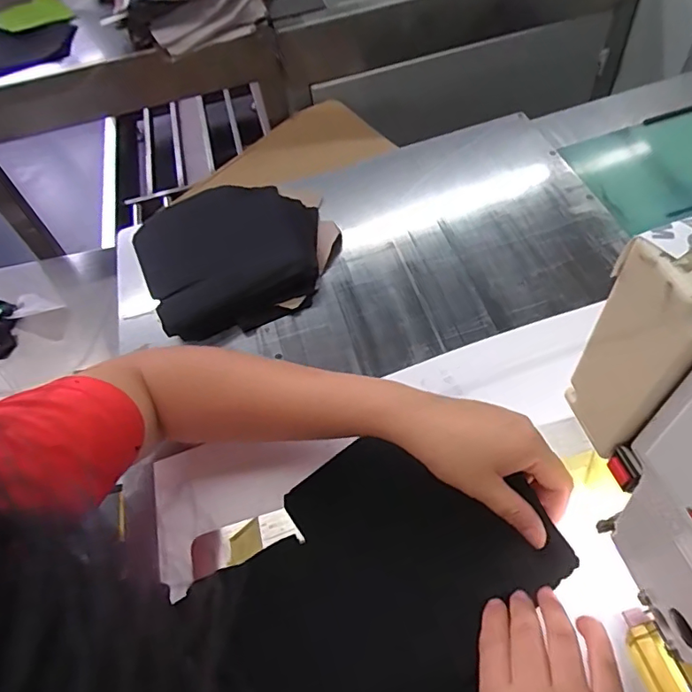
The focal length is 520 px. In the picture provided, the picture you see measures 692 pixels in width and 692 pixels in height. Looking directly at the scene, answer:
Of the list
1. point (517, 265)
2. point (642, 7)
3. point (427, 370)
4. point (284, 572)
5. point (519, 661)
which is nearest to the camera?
point (519, 661)

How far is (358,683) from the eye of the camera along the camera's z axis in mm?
343

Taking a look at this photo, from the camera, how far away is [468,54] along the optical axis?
931 mm

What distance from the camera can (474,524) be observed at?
1.231ft

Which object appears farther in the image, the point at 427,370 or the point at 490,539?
the point at 427,370

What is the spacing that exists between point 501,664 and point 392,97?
3.054ft

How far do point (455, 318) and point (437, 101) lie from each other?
0.689 meters

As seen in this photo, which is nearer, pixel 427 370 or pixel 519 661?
pixel 519 661

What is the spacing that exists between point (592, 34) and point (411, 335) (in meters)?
0.827

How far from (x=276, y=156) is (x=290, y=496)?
2.196 ft

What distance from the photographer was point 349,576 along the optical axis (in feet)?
1.243

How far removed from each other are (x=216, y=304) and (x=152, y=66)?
55.4 centimetres

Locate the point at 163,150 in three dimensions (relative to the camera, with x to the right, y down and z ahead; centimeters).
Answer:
(-73.6, -78.6, 209.1)

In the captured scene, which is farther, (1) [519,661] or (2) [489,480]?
(2) [489,480]

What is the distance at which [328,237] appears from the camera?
0.539 metres

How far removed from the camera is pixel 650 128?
0.594m

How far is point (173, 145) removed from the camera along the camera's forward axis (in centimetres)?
206.8

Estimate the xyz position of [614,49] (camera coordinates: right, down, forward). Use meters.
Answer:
(0.501, -0.552, 0.968)

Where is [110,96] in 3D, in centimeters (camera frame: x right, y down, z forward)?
(-40.5, -42.8, 89.2)

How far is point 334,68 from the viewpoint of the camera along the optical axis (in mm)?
928

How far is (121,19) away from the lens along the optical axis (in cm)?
78.2

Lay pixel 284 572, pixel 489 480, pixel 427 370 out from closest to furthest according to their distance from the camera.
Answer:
pixel 489 480, pixel 284 572, pixel 427 370

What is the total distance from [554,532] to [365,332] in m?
0.233
